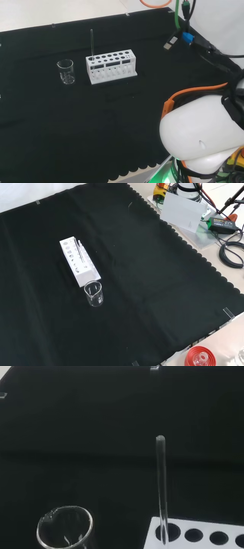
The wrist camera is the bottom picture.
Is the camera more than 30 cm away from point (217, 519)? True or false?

true

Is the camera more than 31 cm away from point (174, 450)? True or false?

true

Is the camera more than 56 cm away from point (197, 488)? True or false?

true

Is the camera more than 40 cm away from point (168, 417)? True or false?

true

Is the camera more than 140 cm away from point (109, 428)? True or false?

false

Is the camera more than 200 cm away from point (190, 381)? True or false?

false

